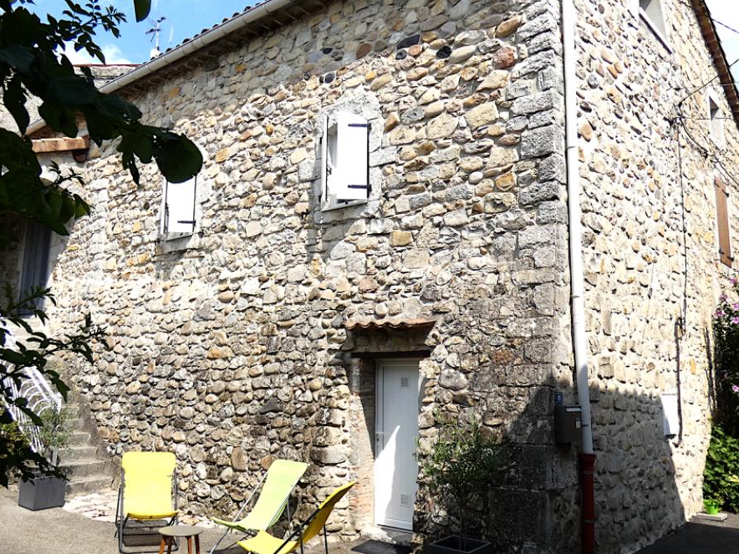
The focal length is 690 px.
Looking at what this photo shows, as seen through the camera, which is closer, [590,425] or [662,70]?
[590,425]

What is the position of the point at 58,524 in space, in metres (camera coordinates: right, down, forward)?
(-2.90, 2.30, 6.29)

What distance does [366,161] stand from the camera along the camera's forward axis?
610cm

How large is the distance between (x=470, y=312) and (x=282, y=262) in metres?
2.15

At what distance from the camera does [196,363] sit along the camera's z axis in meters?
7.24

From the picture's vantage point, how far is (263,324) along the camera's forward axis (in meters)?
6.72

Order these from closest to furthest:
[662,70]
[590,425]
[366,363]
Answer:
[590,425], [366,363], [662,70]

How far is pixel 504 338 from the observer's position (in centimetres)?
512

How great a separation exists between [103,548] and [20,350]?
4.56 meters

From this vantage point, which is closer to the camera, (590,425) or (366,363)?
(590,425)

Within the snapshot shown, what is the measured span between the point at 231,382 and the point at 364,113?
296cm

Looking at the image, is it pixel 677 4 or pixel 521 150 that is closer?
pixel 521 150

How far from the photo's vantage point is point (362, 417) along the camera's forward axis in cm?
608

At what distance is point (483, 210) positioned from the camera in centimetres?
534

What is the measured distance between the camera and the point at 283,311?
21.5ft

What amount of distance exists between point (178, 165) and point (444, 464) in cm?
424

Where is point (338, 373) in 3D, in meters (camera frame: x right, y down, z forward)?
(-0.28, 0.85, 6.07)

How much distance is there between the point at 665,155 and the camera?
7392 millimetres

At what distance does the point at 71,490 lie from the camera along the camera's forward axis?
731 centimetres

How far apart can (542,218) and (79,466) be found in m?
5.75

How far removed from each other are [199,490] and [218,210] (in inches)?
115

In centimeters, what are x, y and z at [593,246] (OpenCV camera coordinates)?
(179, -25, 554)

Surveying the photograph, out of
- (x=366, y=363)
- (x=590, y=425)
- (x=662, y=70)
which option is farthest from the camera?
(x=662, y=70)
